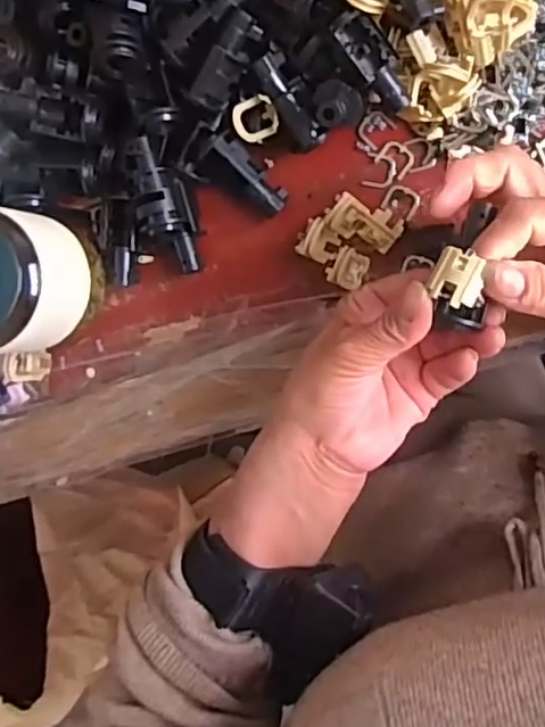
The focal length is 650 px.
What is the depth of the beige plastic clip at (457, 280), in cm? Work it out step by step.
Opposite edges: (455, 246), (455, 309)
Real size: about 2.4 cm
Size in pixels = 309 - 246 = 63 px
Depth = focal length * real size / size in pixels = 650 * 2.4 / 63 = 24.8 cm
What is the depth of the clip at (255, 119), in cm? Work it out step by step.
Opposite edges: (256, 94), (255, 144)
Real size: about 2.7 cm
Size in pixels = sqrt((256 - 255)^2 + (144 - 94)^2) = 50 px
Depth = focal length * real size / size in pixels = 650 * 2.7 / 50 = 35.1 cm
